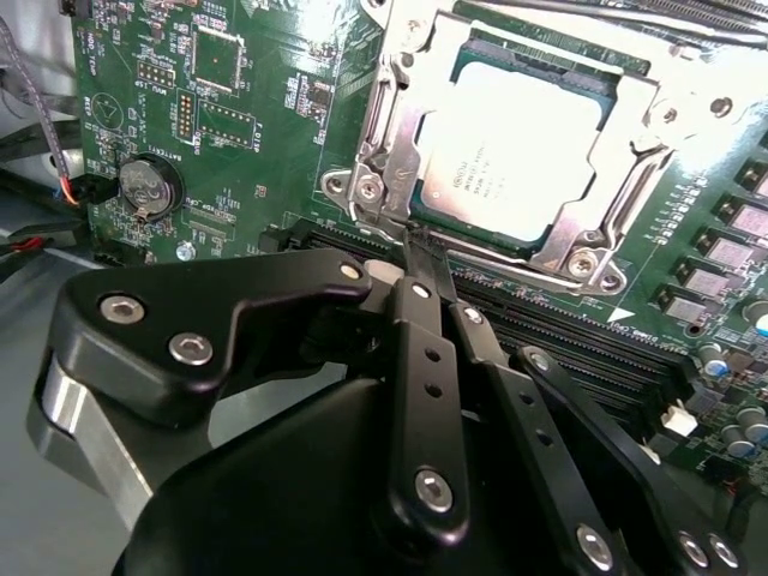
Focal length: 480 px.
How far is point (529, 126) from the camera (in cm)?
12.6
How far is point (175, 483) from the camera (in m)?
0.058
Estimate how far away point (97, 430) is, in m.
0.070
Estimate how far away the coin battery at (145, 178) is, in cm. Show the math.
Real span ~ 2.2 cm
Opposite edges: (131, 158), (170, 212)
Span in the image = sqrt((170 - 131)**2 + (212 - 158)**2) = 67 px
Depth = focal length * real span / span in the image = 480 * 2.2 / 67 = 15.8 cm
